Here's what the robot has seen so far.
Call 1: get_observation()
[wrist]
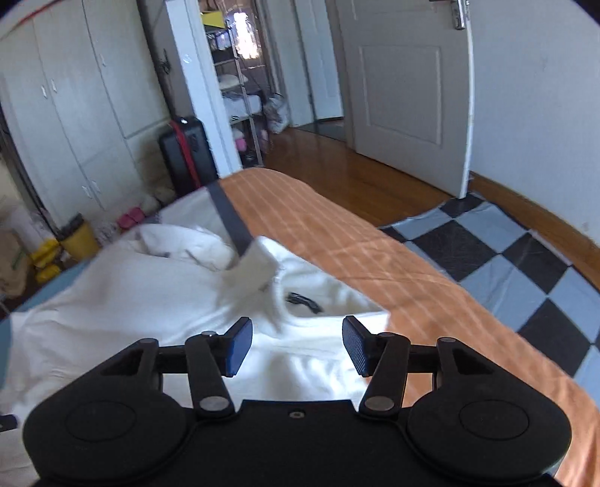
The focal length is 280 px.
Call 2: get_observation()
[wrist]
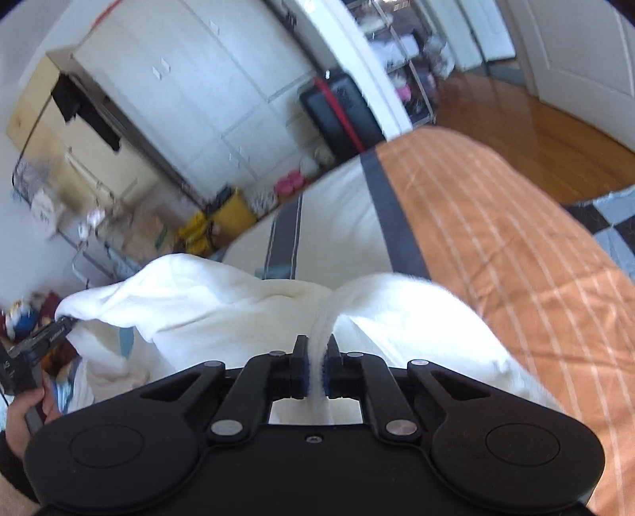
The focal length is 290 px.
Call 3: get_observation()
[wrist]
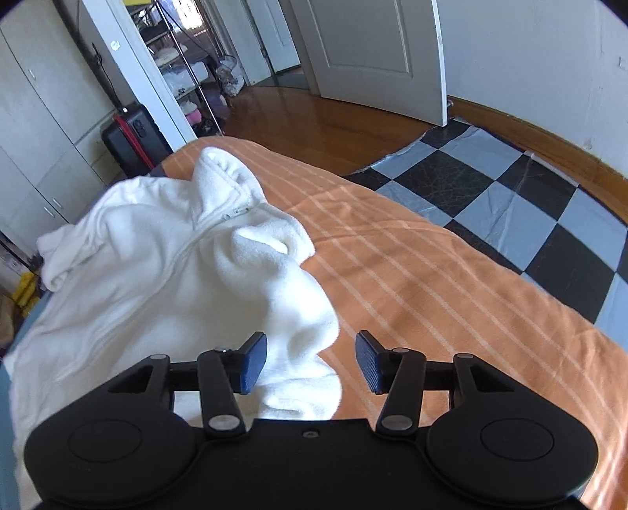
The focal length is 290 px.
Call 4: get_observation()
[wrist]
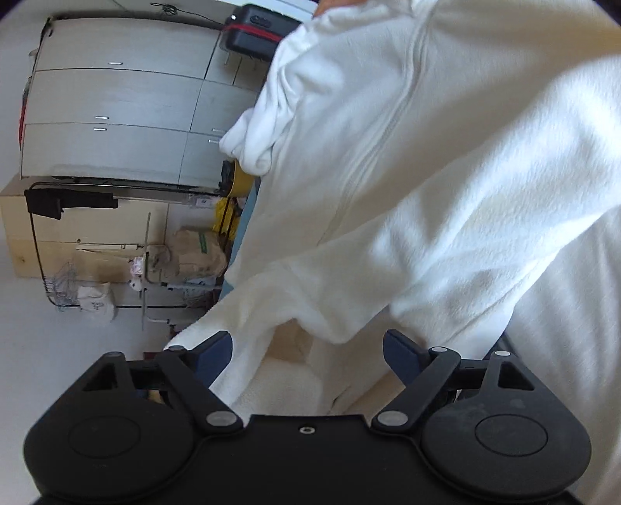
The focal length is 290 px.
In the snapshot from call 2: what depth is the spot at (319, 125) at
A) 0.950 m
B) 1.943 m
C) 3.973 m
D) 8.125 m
A
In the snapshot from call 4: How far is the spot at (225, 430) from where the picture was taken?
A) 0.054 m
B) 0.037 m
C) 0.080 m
A
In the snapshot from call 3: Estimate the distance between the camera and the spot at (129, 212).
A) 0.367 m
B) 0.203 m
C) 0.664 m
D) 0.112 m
A
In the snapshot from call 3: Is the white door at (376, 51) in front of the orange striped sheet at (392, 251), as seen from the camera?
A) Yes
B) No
B
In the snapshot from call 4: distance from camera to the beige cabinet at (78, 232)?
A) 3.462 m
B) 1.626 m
B
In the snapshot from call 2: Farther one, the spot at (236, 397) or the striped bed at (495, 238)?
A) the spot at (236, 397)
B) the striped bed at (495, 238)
B
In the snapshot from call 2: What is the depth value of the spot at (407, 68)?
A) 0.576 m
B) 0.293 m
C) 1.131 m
C
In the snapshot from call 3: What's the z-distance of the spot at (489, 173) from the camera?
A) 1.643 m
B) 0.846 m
B
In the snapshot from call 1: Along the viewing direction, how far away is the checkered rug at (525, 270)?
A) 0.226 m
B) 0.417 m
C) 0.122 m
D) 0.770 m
D
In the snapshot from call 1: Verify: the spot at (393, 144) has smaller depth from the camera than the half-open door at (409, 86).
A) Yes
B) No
B
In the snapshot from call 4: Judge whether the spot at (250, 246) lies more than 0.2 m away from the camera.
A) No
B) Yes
B
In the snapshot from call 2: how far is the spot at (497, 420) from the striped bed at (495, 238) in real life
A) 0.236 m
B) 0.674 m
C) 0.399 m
A
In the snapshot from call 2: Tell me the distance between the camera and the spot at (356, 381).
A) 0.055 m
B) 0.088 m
B
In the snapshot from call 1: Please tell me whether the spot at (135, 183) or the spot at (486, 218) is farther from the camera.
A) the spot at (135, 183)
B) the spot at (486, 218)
A
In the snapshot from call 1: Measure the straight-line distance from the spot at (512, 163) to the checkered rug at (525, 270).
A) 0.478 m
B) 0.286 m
A
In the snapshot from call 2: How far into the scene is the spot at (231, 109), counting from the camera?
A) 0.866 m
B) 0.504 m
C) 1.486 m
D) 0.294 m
C
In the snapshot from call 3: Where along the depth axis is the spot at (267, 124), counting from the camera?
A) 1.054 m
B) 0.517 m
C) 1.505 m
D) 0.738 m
C
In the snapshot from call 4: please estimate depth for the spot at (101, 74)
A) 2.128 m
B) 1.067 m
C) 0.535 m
B
